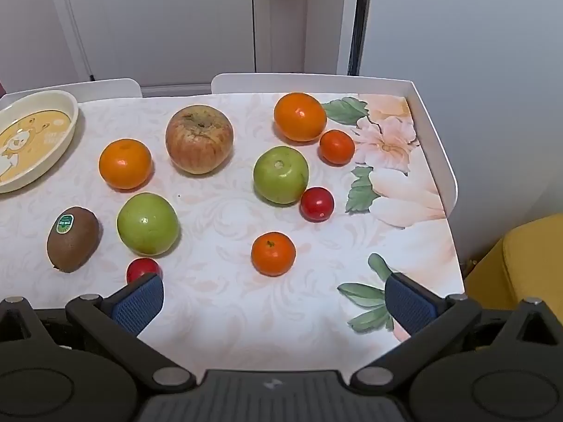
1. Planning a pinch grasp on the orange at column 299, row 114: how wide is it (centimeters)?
About 6.1 cm.
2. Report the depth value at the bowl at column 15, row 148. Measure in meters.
About 0.408 m.
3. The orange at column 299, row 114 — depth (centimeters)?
About 37.9 cm.
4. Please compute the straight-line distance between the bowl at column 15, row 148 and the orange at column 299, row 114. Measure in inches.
About 16.2 in.
